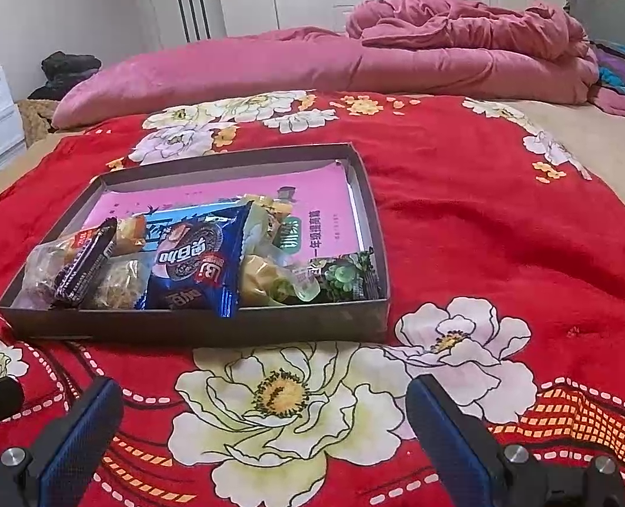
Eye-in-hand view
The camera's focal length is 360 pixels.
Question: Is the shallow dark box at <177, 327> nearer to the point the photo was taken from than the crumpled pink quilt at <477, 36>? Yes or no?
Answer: yes

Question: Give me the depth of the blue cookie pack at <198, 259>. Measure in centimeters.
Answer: About 20.1 centimeters from the camera.

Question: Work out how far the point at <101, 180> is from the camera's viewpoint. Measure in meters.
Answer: It's about 0.385 meters away.

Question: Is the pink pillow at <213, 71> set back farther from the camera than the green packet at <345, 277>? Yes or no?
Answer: yes

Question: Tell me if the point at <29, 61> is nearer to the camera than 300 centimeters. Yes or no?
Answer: yes

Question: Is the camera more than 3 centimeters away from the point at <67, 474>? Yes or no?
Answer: yes

